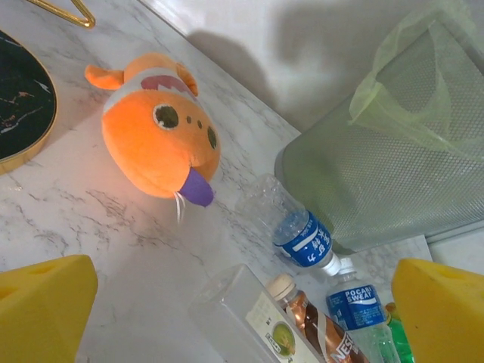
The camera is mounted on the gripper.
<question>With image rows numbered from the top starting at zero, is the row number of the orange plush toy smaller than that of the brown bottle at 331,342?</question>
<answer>yes</answer>
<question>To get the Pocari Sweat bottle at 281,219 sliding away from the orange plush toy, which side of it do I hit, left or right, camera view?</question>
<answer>left</answer>
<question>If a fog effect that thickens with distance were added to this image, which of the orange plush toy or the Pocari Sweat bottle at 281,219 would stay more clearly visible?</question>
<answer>the orange plush toy</answer>
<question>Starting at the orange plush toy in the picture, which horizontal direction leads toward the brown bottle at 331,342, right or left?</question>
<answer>right</answer>
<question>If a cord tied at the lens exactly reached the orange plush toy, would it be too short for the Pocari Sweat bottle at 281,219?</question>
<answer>yes</answer>
